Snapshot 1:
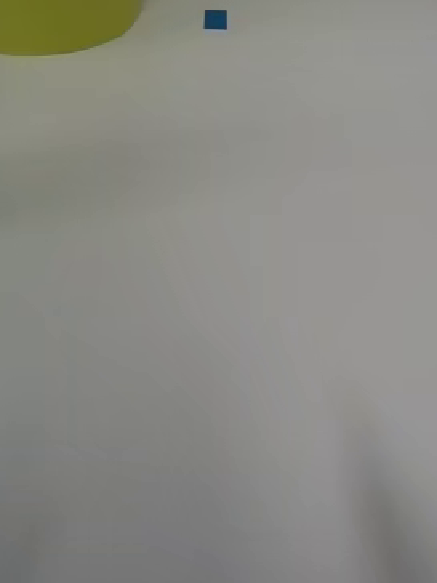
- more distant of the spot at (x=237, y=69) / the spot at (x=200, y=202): the spot at (x=237, y=69)
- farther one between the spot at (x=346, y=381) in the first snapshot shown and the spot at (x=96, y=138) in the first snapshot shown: the spot at (x=96, y=138) in the first snapshot shown
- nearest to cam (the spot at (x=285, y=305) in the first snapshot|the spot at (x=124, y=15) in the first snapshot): the spot at (x=285, y=305) in the first snapshot
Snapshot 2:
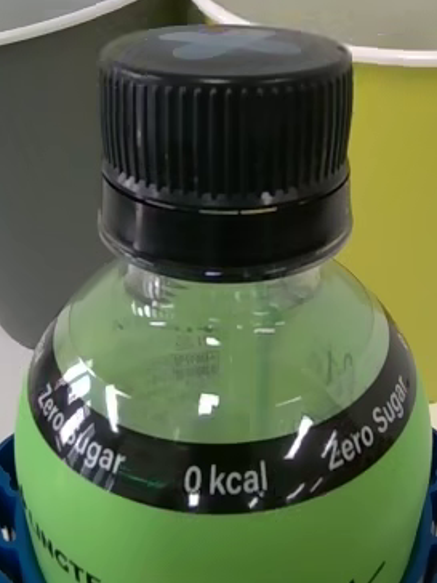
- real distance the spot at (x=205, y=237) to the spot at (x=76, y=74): 20.5 centimeters
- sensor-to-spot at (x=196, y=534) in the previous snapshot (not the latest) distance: 22.5 centimeters
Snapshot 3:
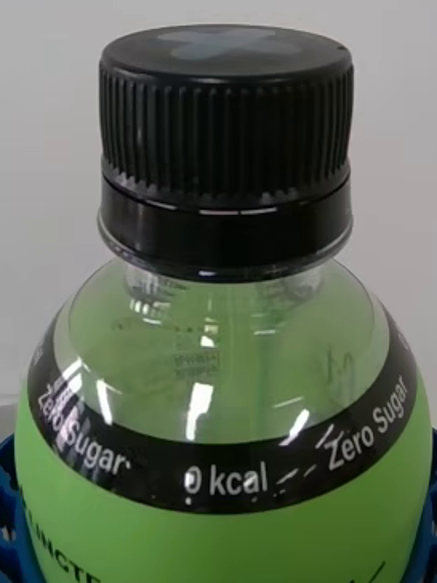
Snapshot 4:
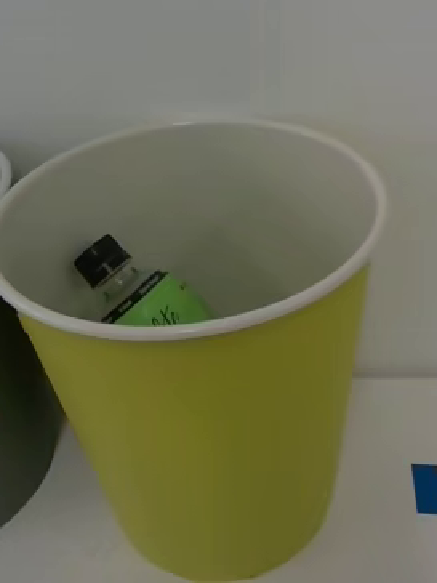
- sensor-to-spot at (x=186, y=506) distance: 35.1 centimeters
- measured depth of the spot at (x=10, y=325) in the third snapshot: 41.5 centimeters
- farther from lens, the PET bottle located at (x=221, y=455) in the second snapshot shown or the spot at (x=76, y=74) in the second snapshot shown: the spot at (x=76, y=74) in the second snapshot shown
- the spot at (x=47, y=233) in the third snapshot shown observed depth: 38.0 centimeters
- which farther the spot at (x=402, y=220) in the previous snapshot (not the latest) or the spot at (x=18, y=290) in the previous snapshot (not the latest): the spot at (x=18, y=290) in the previous snapshot (not the latest)
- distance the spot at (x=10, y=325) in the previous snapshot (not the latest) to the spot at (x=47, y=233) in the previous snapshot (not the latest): 7.5 centimeters
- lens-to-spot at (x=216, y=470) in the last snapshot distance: 32.4 centimeters
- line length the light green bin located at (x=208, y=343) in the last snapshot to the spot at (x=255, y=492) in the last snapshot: 12.4 centimeters
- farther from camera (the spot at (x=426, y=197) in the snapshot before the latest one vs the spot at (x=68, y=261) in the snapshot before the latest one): the spot at (x=68, y=261) in the snapshot before the latest one
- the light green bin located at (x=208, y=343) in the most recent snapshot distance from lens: 25.5 centimeters
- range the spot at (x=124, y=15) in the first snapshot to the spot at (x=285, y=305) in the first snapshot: 29.4 centimeters
